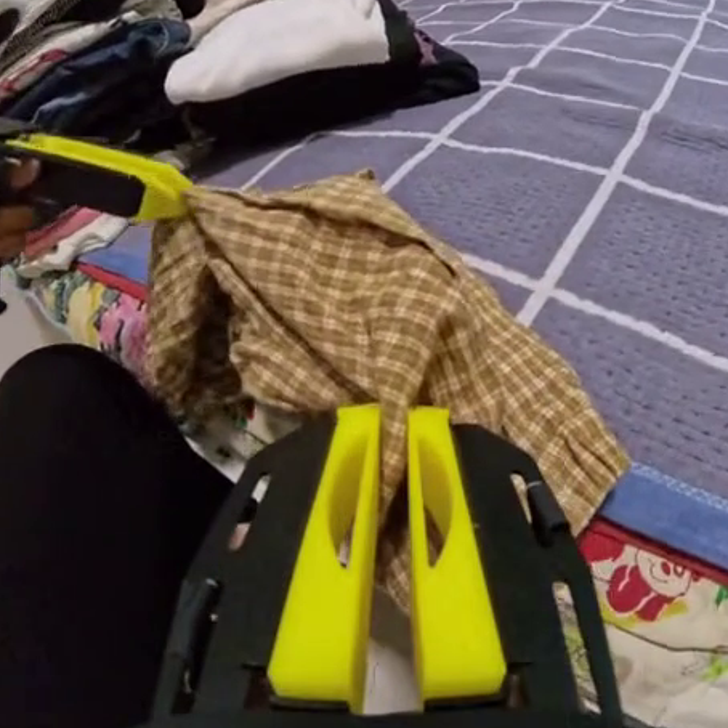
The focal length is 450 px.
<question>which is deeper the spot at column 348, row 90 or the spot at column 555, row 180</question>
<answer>The spot at column 348, row 90 lies farther out.</answer>
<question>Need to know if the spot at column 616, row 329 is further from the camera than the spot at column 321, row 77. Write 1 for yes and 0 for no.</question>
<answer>0</answer>
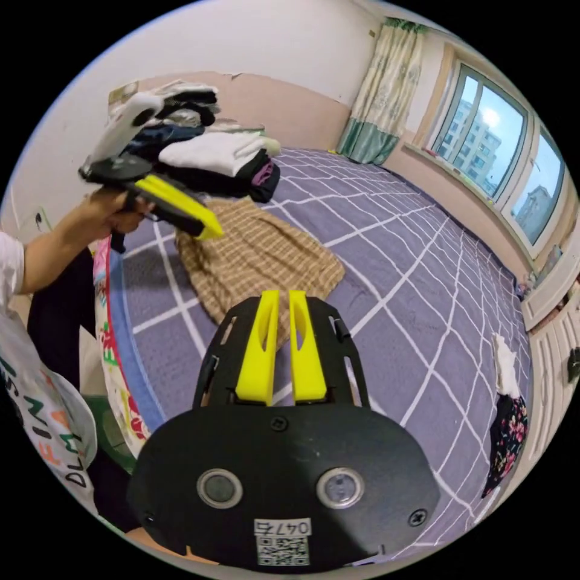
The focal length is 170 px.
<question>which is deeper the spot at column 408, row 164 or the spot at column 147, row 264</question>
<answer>The spot at column 408, row 164 lies farther out.</answer>
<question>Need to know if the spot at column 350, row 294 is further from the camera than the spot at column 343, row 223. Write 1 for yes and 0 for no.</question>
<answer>0</answer>
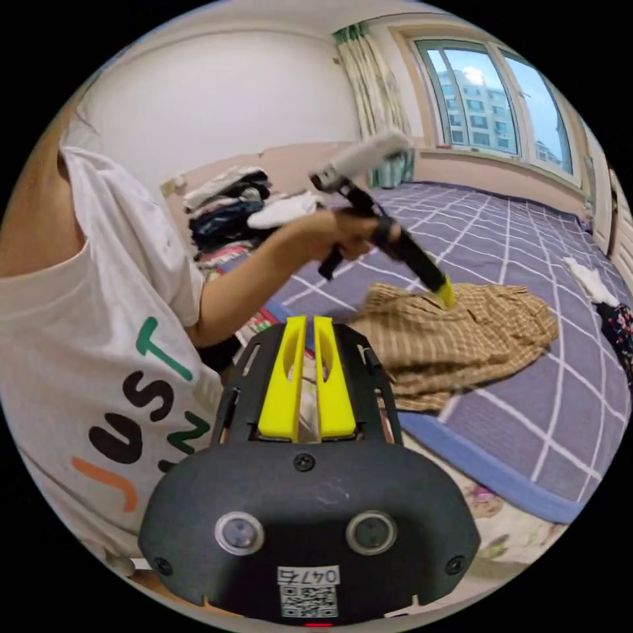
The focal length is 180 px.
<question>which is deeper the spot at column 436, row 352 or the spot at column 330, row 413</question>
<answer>The spot at column 436, row 352 lies farther out.</answer>
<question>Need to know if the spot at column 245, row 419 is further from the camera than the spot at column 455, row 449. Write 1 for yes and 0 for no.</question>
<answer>0</answer>
